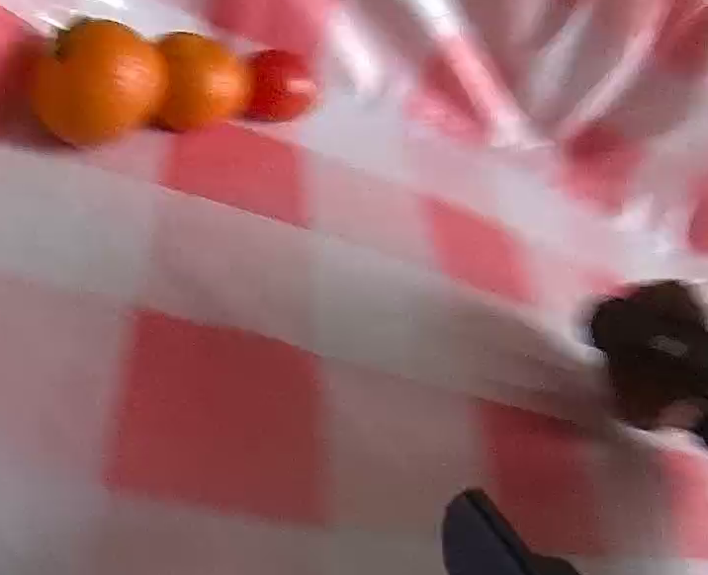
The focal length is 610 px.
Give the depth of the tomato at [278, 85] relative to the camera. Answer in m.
The depth is 0.240 m.
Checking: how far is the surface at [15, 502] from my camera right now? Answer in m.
0.106 m, roughly.
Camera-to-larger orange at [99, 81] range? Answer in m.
0.167 m from the camera.
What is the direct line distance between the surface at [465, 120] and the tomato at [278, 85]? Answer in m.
About 0.125 m.
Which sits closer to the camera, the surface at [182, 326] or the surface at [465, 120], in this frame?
The surface at [182, 326] is in front.
